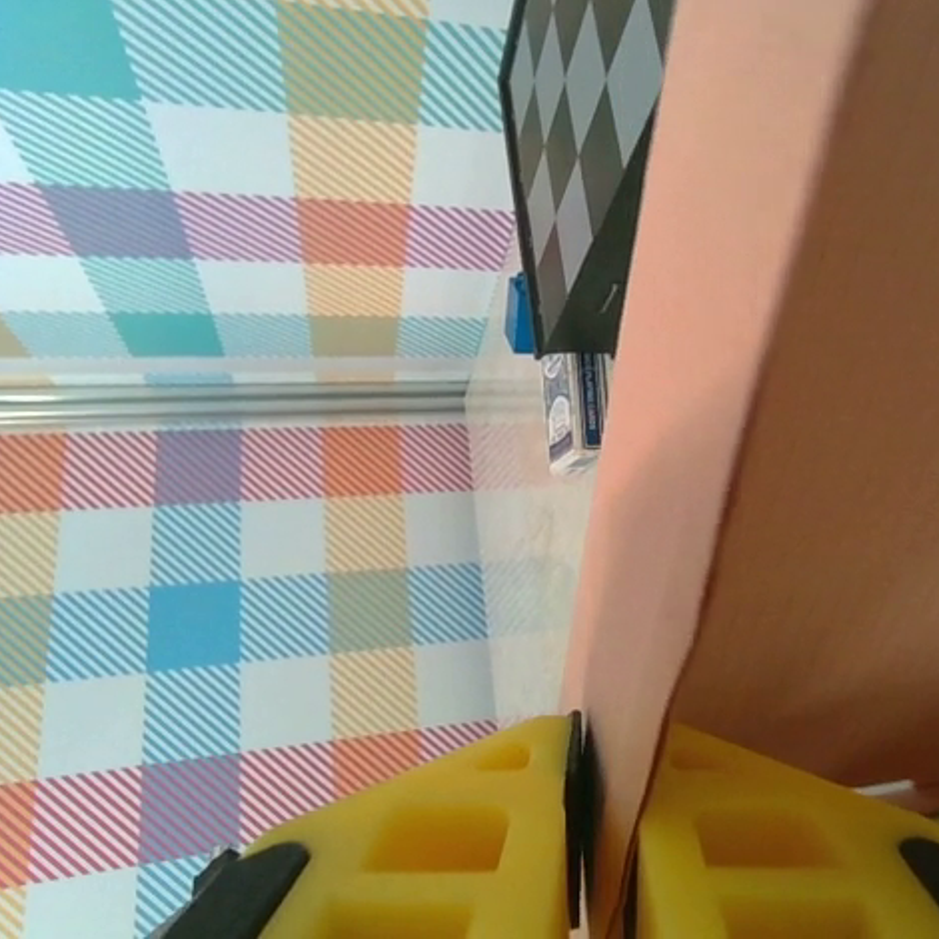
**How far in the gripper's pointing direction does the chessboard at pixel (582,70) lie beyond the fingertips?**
Estimated 10.8 inches.

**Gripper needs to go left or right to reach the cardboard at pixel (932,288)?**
Right!

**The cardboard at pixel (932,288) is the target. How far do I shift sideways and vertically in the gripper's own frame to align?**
It's 1.3 inches right and 2.1 inches up in the gripper's frame.

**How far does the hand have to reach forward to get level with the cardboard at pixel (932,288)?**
Roughly 0.3 inches ahead of the tips.

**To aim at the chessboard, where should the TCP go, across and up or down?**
0.2 inches left and 2.9 inches up, roughly.

